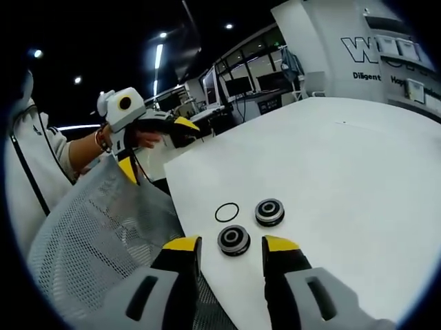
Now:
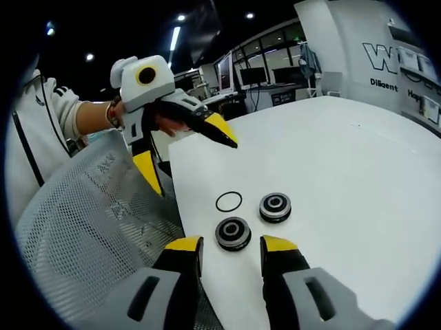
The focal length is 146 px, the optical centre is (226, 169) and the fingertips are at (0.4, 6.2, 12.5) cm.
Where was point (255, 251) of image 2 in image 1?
[255, 255]
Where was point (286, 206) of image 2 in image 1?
[279, 210]
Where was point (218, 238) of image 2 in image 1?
[220, 245]
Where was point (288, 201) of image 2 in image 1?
[280, 205]
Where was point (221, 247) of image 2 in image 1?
[224, 253]
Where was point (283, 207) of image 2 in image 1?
[276, 211]
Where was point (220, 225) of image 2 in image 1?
[221, 234]
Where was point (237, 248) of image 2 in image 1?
[238, 253]
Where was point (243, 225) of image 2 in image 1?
[242, 231]
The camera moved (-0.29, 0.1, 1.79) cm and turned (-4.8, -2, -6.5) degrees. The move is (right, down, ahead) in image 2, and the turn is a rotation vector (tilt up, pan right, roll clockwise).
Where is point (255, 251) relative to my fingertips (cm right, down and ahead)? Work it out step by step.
Same point in image 1: (255, 255)
Lens distortion: too large to triangulate
Estimated depth ≈ 15.0 cm
Right of the camera ≈ 3.4 cm
Down from the camera ≈ 9.7 cm
From the fingertips = (right, down, depth) - fingertips = (3.4, 9.7, 15.0) - (0.4, 6.2, 12.5) = (3.0, 3.5, 2.5) cm
Would closing now pinch that exact spot? no
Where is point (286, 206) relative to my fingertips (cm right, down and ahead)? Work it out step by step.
Same point in image 1: (279, 210)
Lens distortion: small
With the camera's turn undone = (279, 210) rotated by (4.8, 2, 6.5) degrees = (279, 203)
Shift in x = 279 - 286 = -7 px, too small to triangulate
Estimated depth ≈ 17.1 cm
Right of the camera ≈ 7.7 cm
Down from the camera ≈ 4.8 cm
From the fingertips = (right, down, depth) - fingertips = (7.7, 4.8, 17.1) - (0.4, 6.2, 12.5) = (7.3, -1.4, 4.6) cm
Would closing now pinch that exact spot? no
